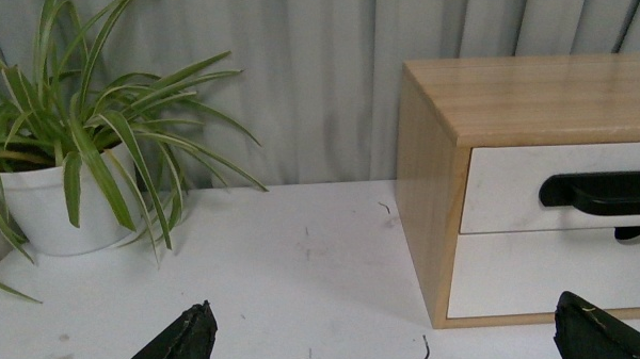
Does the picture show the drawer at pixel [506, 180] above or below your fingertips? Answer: Above
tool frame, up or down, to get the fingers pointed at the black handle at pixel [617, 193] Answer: Down
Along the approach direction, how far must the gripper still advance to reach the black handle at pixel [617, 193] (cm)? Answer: Approx. 20.3 centimetres
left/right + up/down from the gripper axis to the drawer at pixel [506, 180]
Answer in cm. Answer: Right by 12.6 centimetres, then down by 7.9 centimetres
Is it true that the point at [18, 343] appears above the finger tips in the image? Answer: No
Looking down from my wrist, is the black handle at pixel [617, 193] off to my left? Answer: No
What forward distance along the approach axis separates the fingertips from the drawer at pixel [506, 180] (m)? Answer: Approx. 0.221 metres
